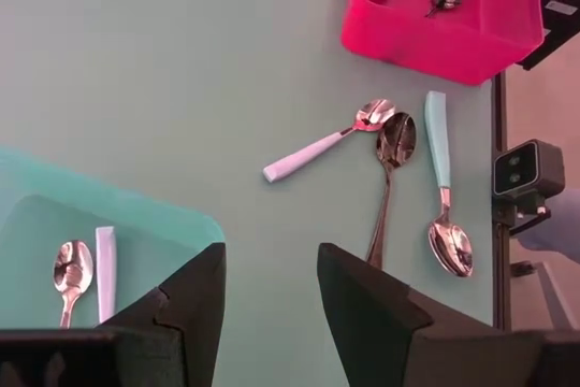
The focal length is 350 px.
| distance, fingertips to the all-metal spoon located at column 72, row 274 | 21 cm |
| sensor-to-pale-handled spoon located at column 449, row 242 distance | 30 cm |
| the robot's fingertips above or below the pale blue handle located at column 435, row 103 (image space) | below |
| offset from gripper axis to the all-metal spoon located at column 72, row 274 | left by 14 cm, down by 9 cm |
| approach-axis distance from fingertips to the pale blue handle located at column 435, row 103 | 27 cm |
